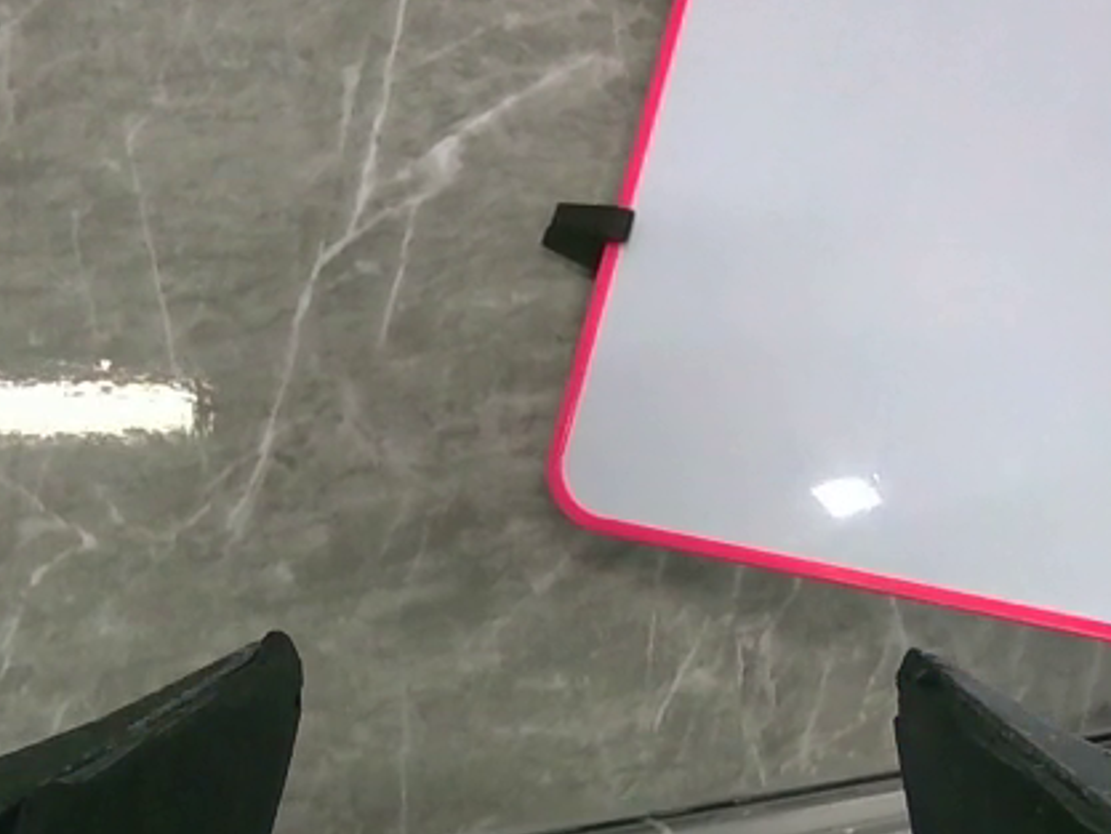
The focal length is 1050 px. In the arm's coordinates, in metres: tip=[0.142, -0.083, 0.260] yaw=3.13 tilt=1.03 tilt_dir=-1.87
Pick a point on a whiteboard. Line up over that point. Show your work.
Whiteboard: at (1040, 294)
Where the gripper would land: (330, 645)
Error right in the picture ≈ 0.220 m
Error up in the picture ≈ 0.125 m
Picture right, in the arm's axes = (cos(yaw), sin(yaw)) = (cos(3.13), sin(3.13)) = (-1.000, 0.012)
Picture up, in the arm's axes = (-sin(yaw), cos(yaw)) = (-0.012, -1.000)
Move = error right × picture right + error up × picture up = 0.220 × (-1.000, 0.012) + 0.125 × (-0.012, -1.000) = (-0.222, -0.122) m
New position = tip + move = (0.142, -0.083) + (-0.222, -0.122) = (-0.080, -0.205) m
Length of the move = √((-0.222)² + (-0.122)²) = 0.253 m
Lined up to begin with (within 0.02 m)? 0.253 ≥ 0.02, so no
